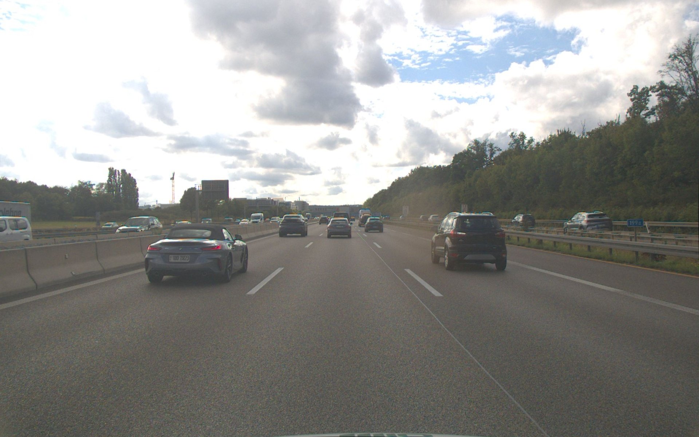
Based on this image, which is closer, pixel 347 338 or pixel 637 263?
pixel 347 338

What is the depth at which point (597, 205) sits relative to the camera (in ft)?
178

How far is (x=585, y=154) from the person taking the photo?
68.7 metres

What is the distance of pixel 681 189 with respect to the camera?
152 ft

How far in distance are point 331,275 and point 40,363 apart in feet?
30.9

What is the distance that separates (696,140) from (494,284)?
40045 millimetres

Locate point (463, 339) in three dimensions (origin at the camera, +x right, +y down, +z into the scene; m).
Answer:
(1.36, 1.49, 7.37)

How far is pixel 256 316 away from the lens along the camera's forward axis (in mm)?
9005

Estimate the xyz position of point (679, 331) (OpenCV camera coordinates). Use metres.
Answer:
(4.33, 1.48, 7.86)

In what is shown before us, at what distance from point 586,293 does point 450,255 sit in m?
5.87

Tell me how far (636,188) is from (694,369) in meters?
54.4

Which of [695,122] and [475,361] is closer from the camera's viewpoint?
[475,361]

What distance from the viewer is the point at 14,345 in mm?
7119

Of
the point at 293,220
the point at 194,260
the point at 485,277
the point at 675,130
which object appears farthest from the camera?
the point at 675,130

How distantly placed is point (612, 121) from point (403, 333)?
63.2 meters

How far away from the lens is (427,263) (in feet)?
61.8

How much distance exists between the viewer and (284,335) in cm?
760

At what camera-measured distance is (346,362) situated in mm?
6239

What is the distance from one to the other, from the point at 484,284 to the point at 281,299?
4954 millimetres

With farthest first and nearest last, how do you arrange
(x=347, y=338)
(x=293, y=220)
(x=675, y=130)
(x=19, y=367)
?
(x=675, y=130), (x=293, y=220), (x=347, y=338), (x=19, y=367)

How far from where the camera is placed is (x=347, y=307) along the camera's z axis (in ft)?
32.7

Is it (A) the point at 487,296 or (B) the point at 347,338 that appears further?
(A) the point at 487,296

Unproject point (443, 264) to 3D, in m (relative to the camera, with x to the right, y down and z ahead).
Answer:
(2.82, 1.49, 18.66)
